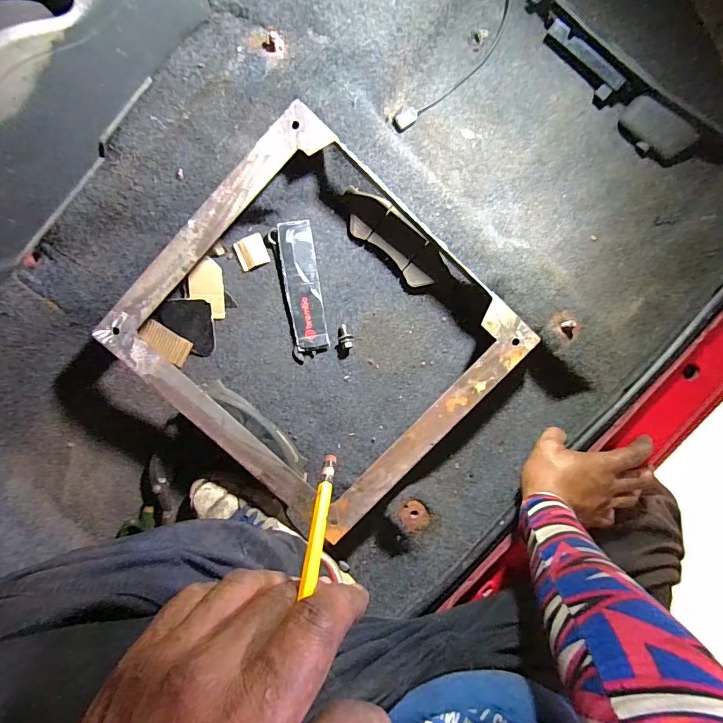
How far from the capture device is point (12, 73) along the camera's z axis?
0.334m

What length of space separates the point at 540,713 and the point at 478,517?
0.748 feet

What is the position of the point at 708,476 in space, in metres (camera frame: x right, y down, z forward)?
(1.089, 0.361, 1.348)

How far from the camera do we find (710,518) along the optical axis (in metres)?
1.338

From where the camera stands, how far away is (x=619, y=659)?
0.249 meters

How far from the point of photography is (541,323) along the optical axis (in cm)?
52.4

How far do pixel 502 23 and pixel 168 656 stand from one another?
741 mm

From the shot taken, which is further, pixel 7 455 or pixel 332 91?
pixel 7 455

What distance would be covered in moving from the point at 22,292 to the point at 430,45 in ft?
1.945

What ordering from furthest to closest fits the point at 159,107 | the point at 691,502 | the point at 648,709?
the point at 691,502
the point at 159,107
the point at 648,709

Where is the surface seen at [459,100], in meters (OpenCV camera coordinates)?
(0.131, -0.349, 0.575)

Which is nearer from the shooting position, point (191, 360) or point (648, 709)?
point (648, 709)

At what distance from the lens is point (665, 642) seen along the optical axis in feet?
0.825

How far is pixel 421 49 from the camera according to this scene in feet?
1.801

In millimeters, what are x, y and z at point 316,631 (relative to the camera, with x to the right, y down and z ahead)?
(-17, 104, 166)

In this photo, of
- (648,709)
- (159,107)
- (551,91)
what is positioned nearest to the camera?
(648,709)

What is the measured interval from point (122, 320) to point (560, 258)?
57.1 centimetres

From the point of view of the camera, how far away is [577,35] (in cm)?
54.1

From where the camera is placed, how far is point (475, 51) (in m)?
0.572

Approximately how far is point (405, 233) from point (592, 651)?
45.5 centimetres

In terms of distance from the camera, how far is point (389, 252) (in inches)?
22.29

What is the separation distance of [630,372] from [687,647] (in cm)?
32.0
